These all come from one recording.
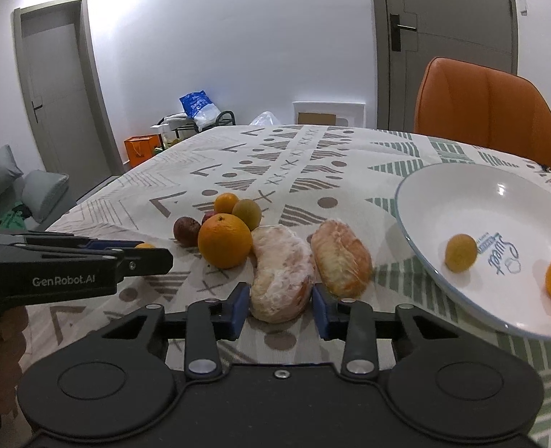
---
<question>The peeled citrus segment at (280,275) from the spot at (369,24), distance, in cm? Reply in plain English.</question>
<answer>Close to 160.7 centimeters.</answer>
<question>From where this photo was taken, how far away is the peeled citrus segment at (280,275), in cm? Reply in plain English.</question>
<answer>Maybe 14.2 centimeters.</answer>
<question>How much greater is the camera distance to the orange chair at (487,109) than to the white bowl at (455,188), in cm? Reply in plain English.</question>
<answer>It's 27.8 centimeters deeper.</answer>
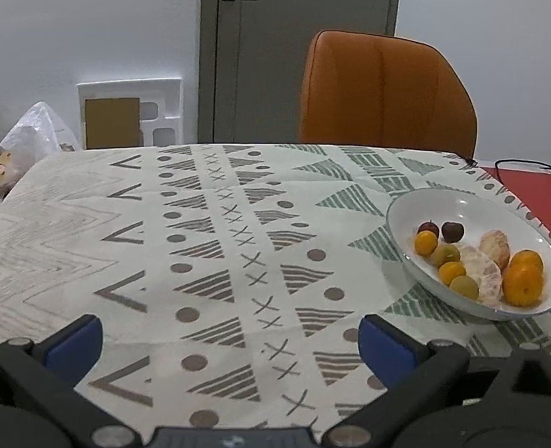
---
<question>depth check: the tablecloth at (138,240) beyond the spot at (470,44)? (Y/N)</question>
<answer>N.</answer>
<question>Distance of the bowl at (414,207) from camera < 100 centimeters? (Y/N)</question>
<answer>Y.</answer>
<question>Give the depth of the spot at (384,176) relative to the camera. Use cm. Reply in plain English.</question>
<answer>Roughly 52.8 centimeters from the viewpoint.</answer>
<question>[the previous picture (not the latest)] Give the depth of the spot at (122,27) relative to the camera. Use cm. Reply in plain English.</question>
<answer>It's 163.2 centimeters away.</answer>
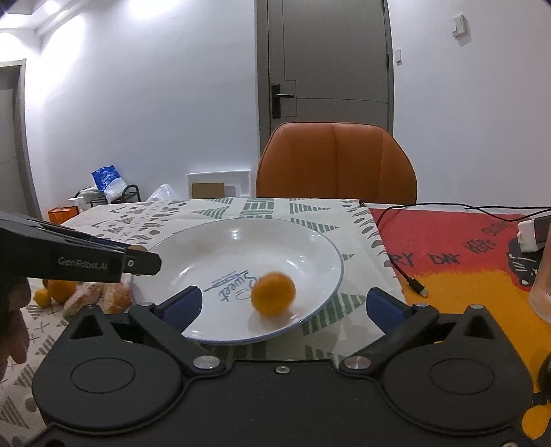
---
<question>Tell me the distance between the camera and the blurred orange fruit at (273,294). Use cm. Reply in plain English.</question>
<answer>19.5 centimeters.</answer>
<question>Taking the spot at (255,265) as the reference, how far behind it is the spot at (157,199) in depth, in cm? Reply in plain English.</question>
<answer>129.1 centimeters farther.</answer>
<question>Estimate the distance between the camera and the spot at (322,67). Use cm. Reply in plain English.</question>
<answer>138.9 centimeters, roughly.</answer>
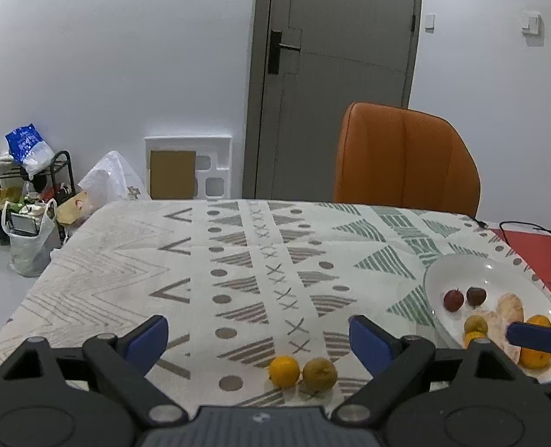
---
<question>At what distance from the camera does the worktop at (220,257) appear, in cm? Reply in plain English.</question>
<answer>The camera is 36.7 centimeters from the worktop at (220,257).</answer>
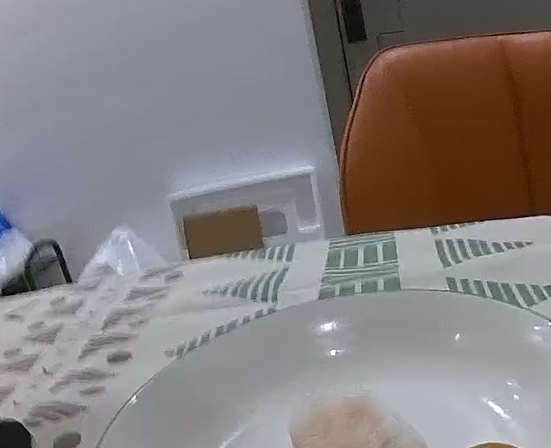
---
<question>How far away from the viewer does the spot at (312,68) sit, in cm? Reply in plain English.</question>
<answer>162.2 centimeters.</answer>
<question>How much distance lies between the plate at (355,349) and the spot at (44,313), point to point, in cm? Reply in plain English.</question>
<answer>Close to 34.9 centimeters.</answer>
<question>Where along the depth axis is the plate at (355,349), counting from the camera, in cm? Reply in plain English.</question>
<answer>The depth is 28.2 centimeters.</answer>
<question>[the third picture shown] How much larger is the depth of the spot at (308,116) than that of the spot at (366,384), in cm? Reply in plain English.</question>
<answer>It's 147.6 centimeters farther away.</answer>
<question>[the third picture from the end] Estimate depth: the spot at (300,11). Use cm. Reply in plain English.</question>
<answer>123.3 centimeters.</answer>
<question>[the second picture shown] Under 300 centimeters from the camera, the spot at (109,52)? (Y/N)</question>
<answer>Y.</answer>
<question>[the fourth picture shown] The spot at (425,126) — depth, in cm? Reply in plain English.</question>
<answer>About 78.9 centimeters.</answer>
